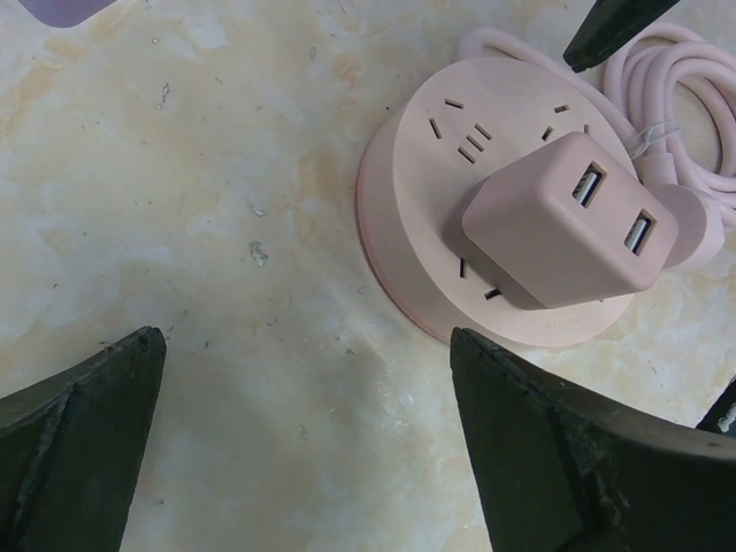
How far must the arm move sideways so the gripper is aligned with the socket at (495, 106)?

right by 68 mm

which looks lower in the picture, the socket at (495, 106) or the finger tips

the finger tips

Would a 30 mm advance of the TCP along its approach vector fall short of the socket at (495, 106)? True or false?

true

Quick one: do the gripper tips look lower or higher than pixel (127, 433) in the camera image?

higher

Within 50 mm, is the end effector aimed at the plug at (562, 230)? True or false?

false

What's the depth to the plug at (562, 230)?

120 mm

